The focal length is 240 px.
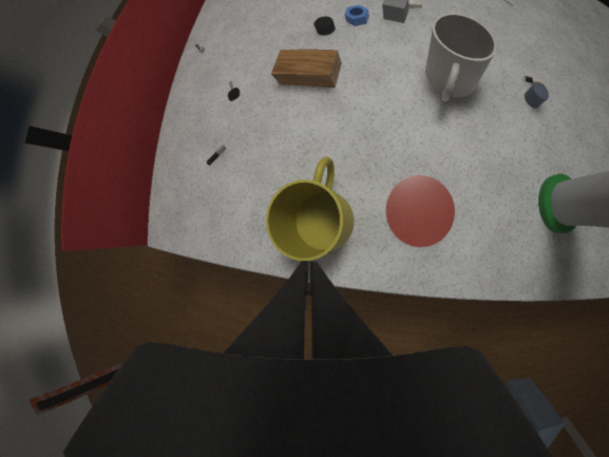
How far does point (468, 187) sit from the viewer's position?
0.280 meters

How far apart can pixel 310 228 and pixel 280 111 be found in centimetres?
19.9

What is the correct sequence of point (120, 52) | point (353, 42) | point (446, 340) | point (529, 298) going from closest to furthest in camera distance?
point (529, 298) < point (353, 42) < point (120, 52) < point (446, 340)

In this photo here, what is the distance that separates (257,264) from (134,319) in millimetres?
1891

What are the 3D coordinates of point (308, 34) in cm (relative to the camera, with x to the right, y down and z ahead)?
(0.4, -35.6, 34.9)

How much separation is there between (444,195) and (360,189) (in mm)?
119

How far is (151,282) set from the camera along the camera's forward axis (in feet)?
4.746

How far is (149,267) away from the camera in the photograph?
1.448 metres

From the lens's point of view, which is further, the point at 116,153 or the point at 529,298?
the point at 116,153

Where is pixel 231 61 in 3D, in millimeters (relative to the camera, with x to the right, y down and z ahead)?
(-153, -339, 403)

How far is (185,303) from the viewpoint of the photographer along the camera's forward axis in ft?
4.381

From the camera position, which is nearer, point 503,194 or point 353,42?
point 503,194

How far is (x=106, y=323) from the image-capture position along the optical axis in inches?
70.25

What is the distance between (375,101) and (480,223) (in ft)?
0.764

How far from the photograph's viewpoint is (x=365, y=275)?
329mm

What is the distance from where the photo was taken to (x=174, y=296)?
4.481 feet

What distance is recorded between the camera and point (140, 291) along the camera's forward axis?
150.1cm
